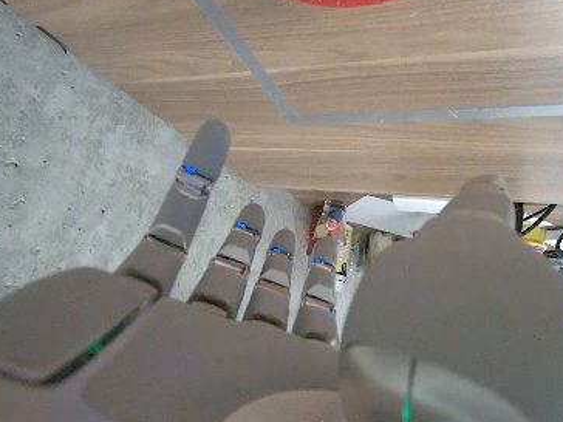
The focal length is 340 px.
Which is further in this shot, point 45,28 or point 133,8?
point 45,28

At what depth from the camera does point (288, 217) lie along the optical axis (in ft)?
3.147

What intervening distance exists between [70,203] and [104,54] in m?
0.163

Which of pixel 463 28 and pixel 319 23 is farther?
pixel 319 23

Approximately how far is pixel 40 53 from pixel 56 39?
0.071 feet

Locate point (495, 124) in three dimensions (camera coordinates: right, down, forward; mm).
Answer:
(240, -90, 363)

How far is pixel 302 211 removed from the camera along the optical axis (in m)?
1.023

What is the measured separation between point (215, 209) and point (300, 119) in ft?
1.004

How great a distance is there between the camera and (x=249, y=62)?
0.384 meters

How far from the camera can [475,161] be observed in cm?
44.8

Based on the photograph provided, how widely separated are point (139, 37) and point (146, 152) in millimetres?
183

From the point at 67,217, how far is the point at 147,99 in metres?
0.175

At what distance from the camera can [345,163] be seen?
1.825ft

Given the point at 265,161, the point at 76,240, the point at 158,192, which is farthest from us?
the point at 265,161

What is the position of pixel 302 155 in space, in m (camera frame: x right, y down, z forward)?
(0.038, -0.083, 0.569)

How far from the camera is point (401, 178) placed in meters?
0.553

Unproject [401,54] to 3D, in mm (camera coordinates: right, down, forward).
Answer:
(111, -131, 312)

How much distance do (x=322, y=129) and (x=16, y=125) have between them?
1.089 feet

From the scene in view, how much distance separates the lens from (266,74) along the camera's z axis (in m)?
0.396

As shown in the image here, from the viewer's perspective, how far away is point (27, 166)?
41.0 centimetres

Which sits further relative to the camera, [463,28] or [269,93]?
[269,93]

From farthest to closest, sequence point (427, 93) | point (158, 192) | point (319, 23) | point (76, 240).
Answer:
point (158, 192) → point (76, 240) → point (427, 93) → point (319, 23)

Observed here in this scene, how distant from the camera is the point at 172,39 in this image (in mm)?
382
